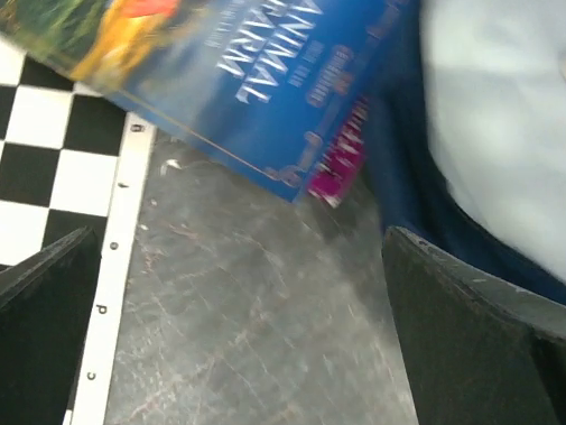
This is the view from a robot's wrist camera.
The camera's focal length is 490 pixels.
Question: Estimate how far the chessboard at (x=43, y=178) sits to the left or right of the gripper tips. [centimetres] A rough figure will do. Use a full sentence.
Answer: The off-center distance of the chessboard from the gripper centerline is 12 centimeters left.

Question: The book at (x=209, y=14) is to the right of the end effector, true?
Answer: no

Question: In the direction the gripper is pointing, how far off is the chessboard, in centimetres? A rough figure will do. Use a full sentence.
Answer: The forward distance from the fingertips along the gripper's axis to the chessboard is 11 centimeters.

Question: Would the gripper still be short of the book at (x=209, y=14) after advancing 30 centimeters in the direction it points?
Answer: no

